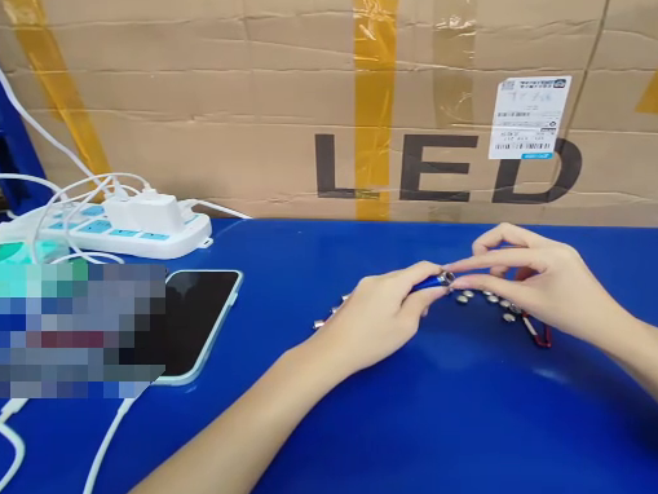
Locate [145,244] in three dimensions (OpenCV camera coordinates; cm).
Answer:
(-20.3, -0.7, 47.2)

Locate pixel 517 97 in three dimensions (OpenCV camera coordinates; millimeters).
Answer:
(214, -220, 414)

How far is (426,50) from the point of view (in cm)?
38.8

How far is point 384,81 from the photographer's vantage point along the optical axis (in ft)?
1.37

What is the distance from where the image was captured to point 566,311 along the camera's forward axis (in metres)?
0.28

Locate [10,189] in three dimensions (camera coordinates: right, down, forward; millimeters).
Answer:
(-434, -106, 564)

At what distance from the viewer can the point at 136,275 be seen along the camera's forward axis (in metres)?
0.43

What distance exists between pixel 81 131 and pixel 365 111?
36.7cm

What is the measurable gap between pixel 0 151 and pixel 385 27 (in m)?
0.52

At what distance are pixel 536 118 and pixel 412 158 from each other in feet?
0.51

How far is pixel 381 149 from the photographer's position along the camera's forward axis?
0.49 metres

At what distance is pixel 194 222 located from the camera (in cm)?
51.7

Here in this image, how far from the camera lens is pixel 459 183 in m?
0.52

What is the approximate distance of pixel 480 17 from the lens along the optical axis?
35.3cm

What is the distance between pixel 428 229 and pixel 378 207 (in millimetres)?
88

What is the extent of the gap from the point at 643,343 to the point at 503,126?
1.048ft

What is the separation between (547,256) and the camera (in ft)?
0.94
